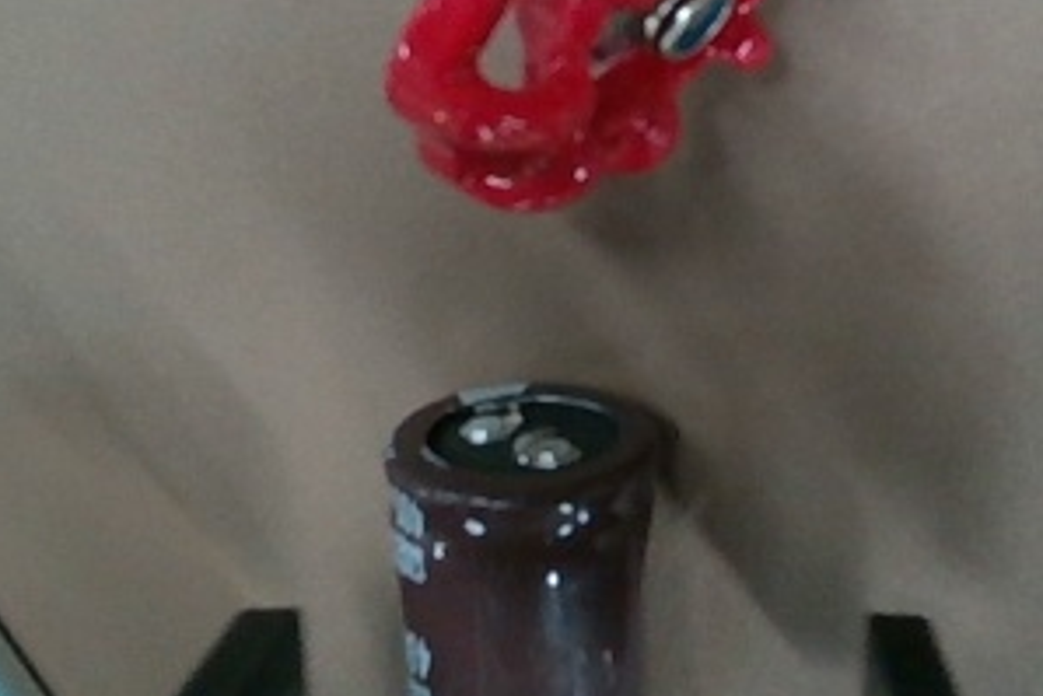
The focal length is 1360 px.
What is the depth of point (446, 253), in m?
0.161
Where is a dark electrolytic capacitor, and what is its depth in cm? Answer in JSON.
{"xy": [519, 480], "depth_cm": 14.1}
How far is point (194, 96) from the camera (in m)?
0.162
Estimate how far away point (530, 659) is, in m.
0.143
